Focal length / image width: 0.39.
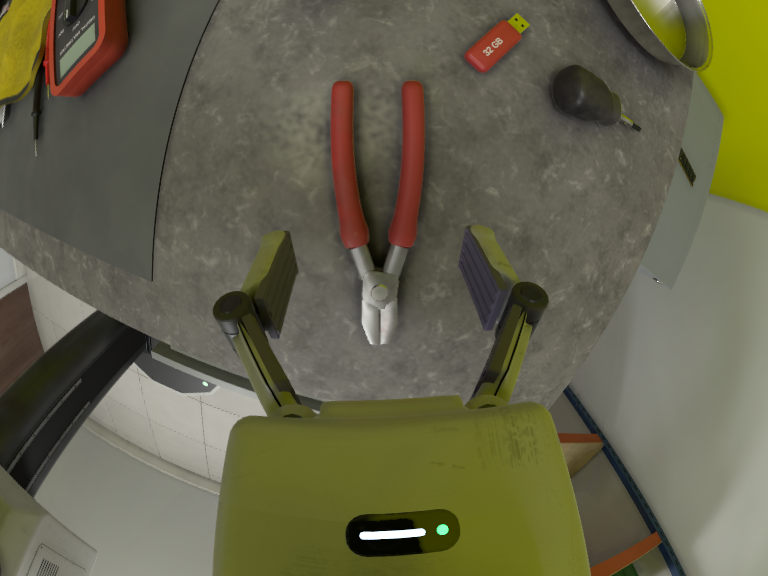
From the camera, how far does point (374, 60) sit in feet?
0.476

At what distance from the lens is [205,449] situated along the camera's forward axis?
1.400 meters

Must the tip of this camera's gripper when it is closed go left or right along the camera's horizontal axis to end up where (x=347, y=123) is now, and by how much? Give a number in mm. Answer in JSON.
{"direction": "left", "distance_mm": 18}

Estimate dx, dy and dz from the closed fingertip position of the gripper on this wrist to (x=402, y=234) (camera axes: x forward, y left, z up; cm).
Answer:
(4.0, -1.3, 1.7)

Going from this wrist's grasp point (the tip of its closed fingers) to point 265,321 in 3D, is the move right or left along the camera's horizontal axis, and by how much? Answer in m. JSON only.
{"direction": "left", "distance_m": 0.042}

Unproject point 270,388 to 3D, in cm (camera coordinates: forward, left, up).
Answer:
(7.6, 3.2, -2.8)

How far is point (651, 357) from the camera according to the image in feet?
2.233

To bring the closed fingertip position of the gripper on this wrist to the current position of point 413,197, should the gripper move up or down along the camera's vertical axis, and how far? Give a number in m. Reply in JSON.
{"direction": "up", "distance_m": 0.038}

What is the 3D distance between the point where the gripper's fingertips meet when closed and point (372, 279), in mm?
54

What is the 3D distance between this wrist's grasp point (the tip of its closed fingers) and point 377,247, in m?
0.060

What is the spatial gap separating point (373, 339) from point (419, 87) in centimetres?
16.5

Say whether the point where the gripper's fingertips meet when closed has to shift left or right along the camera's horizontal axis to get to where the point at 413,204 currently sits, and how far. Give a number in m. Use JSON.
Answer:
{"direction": "right", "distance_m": 0.020}

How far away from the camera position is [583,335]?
23.5cm

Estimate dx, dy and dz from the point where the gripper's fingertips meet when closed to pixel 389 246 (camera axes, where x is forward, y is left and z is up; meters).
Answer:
(0.059, -0.006, 0.012)

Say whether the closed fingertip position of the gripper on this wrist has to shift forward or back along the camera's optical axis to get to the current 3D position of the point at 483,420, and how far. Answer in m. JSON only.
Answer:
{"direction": "back", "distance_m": 0.082}

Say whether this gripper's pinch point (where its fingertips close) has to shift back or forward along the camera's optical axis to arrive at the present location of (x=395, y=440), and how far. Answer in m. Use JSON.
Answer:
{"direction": "back", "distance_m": 0.085}

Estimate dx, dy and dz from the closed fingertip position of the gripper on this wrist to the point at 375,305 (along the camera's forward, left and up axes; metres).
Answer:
(0.060, 0.003, -0.026)

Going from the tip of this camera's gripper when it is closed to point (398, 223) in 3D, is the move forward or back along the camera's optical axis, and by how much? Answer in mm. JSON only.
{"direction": "forward", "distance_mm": 38}
